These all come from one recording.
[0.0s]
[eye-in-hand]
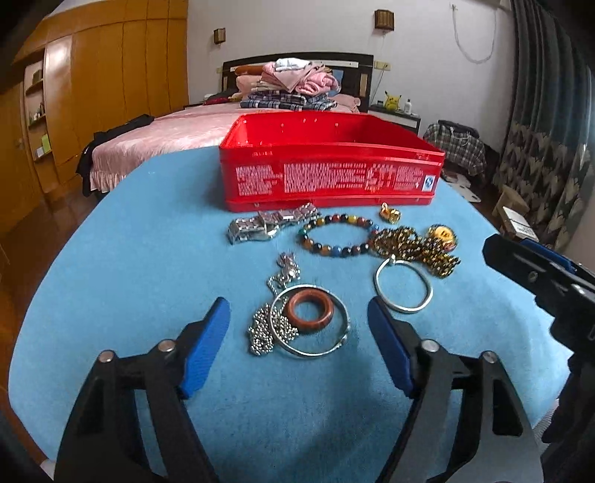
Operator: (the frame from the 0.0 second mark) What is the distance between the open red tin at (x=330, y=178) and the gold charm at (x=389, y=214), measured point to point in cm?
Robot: 6.7 cm
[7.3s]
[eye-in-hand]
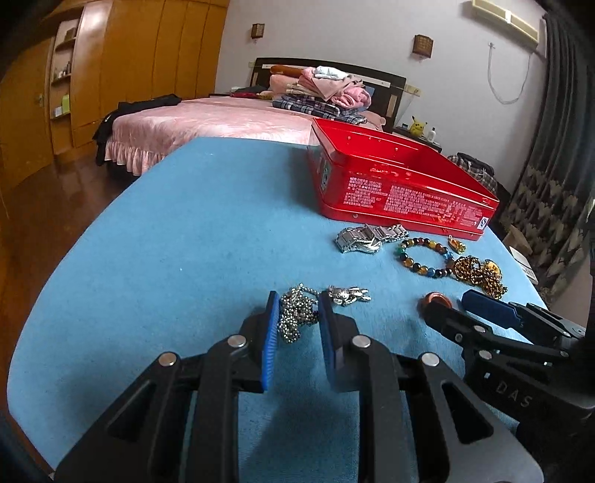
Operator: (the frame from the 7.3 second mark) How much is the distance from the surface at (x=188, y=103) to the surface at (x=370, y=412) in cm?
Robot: 192.3 cm
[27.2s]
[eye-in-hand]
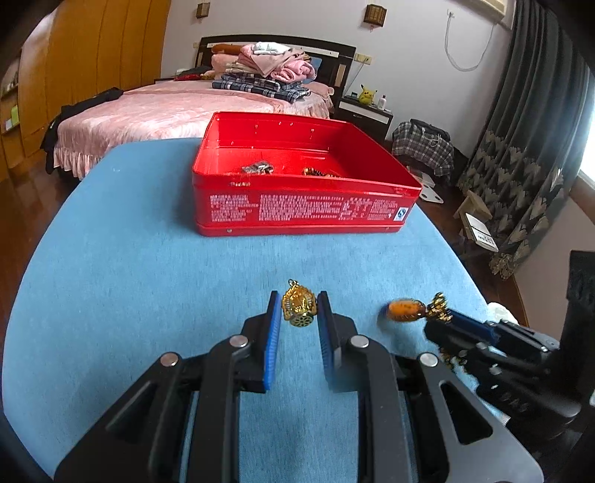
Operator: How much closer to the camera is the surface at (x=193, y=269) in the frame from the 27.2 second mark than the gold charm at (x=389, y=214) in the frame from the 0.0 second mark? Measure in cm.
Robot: 3.2 cm
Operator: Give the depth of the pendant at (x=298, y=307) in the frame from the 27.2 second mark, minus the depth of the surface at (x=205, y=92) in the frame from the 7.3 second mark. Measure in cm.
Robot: -265.5 cm
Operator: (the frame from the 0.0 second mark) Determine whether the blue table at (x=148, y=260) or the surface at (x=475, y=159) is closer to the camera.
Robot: The blue table at (x=148, y=260)
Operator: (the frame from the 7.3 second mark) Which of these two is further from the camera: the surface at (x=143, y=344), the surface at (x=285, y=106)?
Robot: The surface at (x=285, y=106)
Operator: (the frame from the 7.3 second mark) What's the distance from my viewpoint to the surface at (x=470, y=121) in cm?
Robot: 155.4 cm
